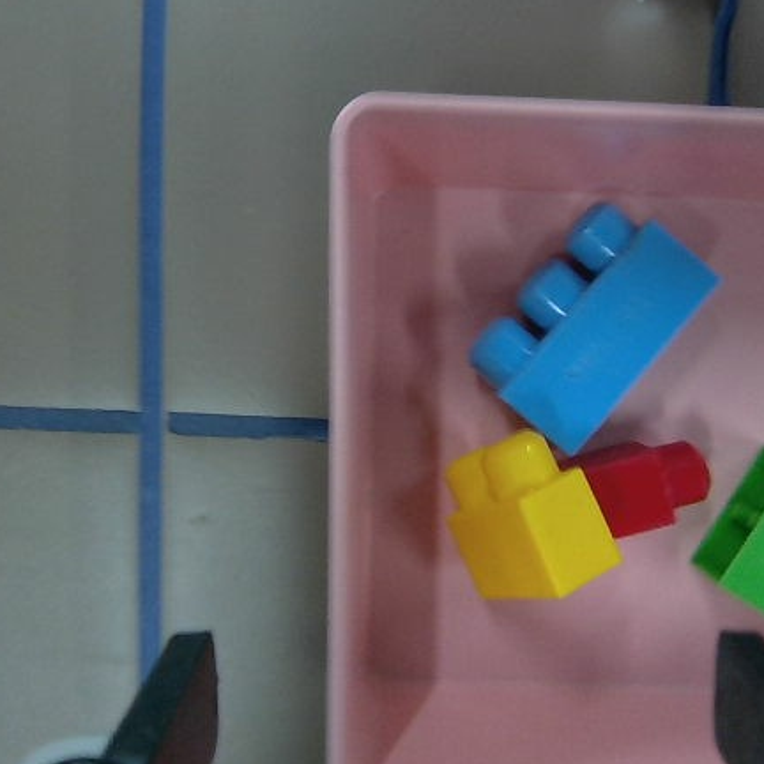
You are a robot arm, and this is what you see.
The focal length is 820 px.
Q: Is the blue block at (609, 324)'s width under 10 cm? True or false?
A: true
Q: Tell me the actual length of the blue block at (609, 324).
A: approx. 9.2 cm
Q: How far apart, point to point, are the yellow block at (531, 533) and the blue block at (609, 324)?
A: approx. 8.9 cm
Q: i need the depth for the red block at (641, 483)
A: approx. 32.7 cm
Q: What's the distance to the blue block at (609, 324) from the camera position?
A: approx. 32.6 cm
